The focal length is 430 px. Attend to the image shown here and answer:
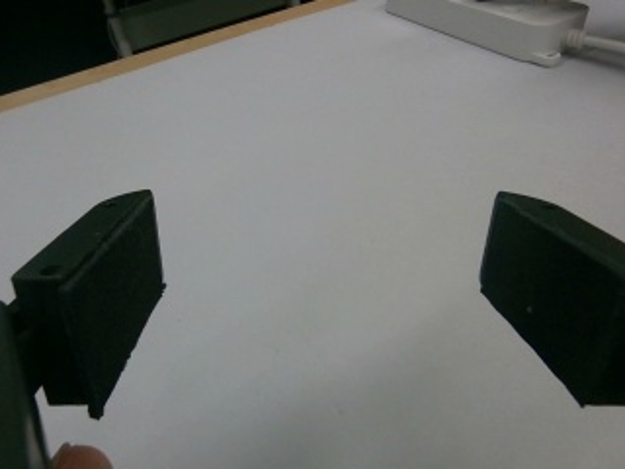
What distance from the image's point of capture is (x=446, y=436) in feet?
0.537

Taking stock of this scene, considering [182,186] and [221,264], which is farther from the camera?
[182,186]

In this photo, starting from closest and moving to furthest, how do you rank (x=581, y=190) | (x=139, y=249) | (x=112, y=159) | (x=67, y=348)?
(x=67, y=348), (x=139, y=249), (x=581, y=190), (x=112, y=159)

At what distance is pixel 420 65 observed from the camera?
39.4 centimetres

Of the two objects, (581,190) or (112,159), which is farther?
(112,159)

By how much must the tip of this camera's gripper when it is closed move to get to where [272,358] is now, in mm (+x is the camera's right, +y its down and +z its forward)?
(-22, 54, 79)

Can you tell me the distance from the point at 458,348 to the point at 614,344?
119mm

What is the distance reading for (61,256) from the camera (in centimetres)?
7.1

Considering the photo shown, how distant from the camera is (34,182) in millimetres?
305

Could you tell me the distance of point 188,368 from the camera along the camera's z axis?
0.625 feet

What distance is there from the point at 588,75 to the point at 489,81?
0.078 meters

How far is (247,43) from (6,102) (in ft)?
0.843

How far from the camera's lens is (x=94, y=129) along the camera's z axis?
0.353 m

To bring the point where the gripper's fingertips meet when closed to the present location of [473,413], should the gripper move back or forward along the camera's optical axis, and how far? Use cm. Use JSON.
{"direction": "forward", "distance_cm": 5.7}

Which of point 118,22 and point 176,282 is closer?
point 176,282

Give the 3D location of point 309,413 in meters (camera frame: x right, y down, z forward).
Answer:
(-0.001, 0.073, 0.173)

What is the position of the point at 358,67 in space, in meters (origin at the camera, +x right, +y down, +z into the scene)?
(0.042, -0.157, 0.399)

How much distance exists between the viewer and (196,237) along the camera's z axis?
25.1 centimetres

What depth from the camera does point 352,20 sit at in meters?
0.488

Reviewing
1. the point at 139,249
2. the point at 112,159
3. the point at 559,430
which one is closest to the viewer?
the point at 139,249

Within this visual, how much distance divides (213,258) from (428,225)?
0.406 feet

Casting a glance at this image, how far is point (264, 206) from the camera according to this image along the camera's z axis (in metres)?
0.268

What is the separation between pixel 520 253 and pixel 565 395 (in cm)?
11.1

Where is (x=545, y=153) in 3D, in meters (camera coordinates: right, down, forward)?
(0.154, -0.054, 0.287)

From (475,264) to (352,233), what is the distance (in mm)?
67

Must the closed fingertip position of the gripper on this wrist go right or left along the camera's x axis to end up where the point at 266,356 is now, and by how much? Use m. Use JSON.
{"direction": "left", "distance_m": 0.025}

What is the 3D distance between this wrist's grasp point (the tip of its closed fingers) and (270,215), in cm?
15.2
